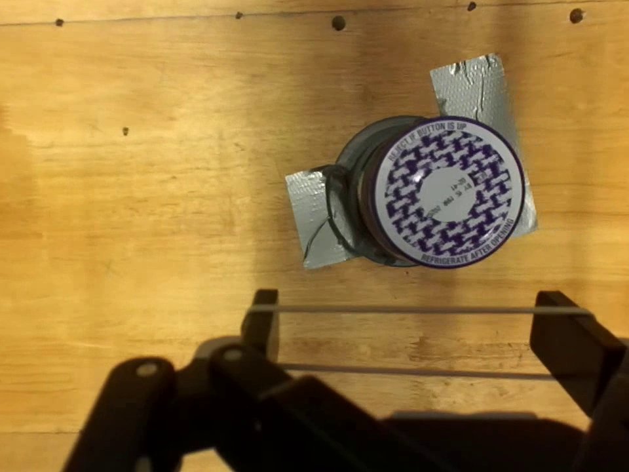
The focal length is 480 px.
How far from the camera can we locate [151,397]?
9.8 centimetres

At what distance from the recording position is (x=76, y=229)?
0.35 m

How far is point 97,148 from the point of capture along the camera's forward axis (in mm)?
347

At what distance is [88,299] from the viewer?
35.8 cm

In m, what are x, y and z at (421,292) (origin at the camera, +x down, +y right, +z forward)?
(0.041, 0.078, 0.348)

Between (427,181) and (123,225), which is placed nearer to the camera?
(427,181)

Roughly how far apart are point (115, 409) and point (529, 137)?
321mm

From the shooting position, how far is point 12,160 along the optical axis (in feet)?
1.15

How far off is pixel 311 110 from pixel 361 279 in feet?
0.41

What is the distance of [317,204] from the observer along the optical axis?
0.34 metres

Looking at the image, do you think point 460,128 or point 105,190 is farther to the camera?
point 105,190

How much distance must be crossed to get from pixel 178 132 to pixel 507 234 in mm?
238

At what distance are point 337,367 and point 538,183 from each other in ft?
0.64

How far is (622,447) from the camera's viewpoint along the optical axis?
0.08 m

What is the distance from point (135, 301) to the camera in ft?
1.17

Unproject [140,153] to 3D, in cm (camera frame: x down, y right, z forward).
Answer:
(-6.0, -12.5, 34.6)

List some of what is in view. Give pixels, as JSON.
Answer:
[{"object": "rubber band", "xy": [406, 309]}]

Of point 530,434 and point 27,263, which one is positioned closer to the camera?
point 530,434
